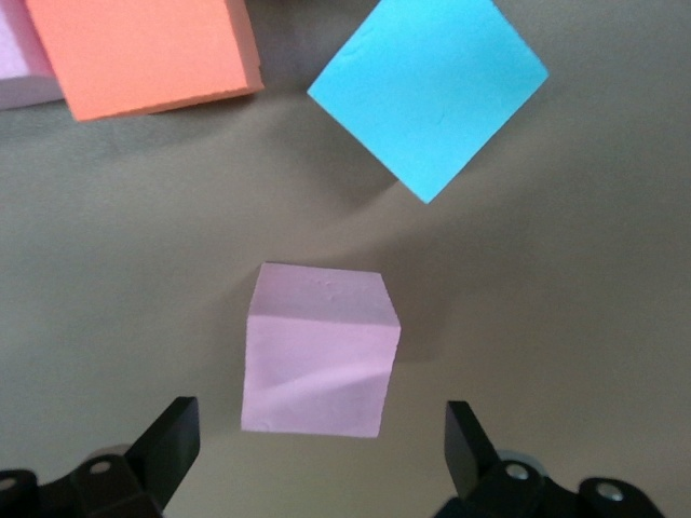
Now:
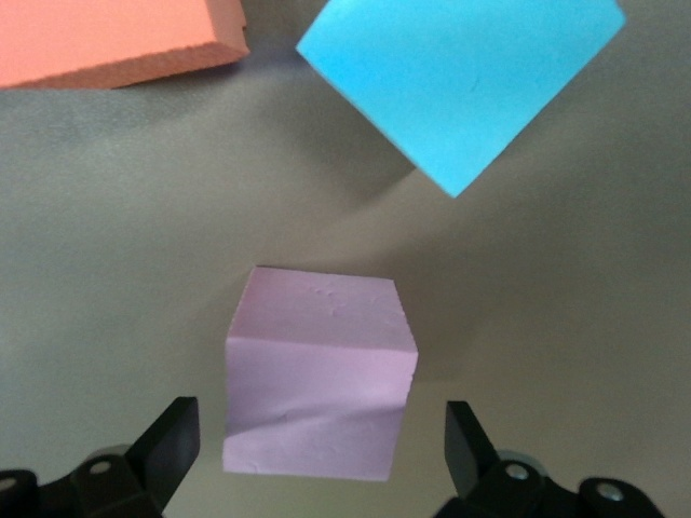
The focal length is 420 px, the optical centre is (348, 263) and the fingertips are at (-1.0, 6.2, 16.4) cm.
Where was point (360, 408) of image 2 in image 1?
[354, 374]
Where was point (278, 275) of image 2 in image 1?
[284, 269]
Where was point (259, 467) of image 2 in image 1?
[271, 426]
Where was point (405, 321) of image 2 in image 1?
[391, 304]
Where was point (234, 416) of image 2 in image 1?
[251, 382]
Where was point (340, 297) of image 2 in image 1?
[337, 286]
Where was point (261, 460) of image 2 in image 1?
[273, 420]
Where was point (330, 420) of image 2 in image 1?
[330, 385]
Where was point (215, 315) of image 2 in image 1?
[228, 305]
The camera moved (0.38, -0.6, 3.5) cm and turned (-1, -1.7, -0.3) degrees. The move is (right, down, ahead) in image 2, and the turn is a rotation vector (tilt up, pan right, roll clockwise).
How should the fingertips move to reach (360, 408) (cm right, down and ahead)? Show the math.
Match in image 1: (354, 374)
Lens distortion: small
With the camera's turn undone = (354, 374) rotated by (1, 1.7, 0.3) degrees = (366, 366)
Disparity in y = 366 - 408 = -42 px
Pixels from centre = 366 - 263 = 103 px
Depth = (focal length · move down - pixels from centre · move ahead) / disparity = (420 · (-0.6) - 103 · 3.5) / (-42) = (-252 - 360.5) / (-42) = -612.5 / (-42) = 14.6 cm
Right of the camera = (x - centre x) · depth / focal length = (360 - 348) · 14.6 / 420 = 0.4 cm
Down from the camera = (y - centre y) · depth / focal length = (408 - 263) · 14.6 / 420 = 5.0 cm
From the fingertips = (right, down, depth) - fingertips = (0.4, 5.0, 14.6) - (-1.0, 6.2, 16.4) = (1.4, -1.2, -1.8) cm
Would closing now pinch that exact spot? maybe
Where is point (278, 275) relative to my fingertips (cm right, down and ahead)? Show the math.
Match in image 1: (284, 269)
Lens distortion: small
With the camera's turn undone = (284, 269) rotated by (1, 1.7, 0.3) degrees = (297, 261)
Disparity in x = 297 - 278 = 19 px
Pixels from centre = 297 - 348 = -51 px
Depth = (focal length · move right - pixels from centre · move ahead) / disparity = (420 · 0.38 - (-51) · 3.5) / 19 = (159.6 - (-178.5)) / 19 = 338.1 / 19 = 17.8 cm
Right of the camera = (x - centre x) · depth / focal length = (278 - 348) · 17.8 / 420 = -3.0 cm
Down from the camera = (y - centre y) · depth / focal length = (275 - 263) · 17.8 / 420 = 0.5 cm
From the fingertips = (right, down, depth) - fingertips = (-3.0, 0.5, 17.8) - (-1.0, 6.2, 16.4) = (-2.0, -5.7, 1.4) cm
Would closing now pinch that exact spot? no
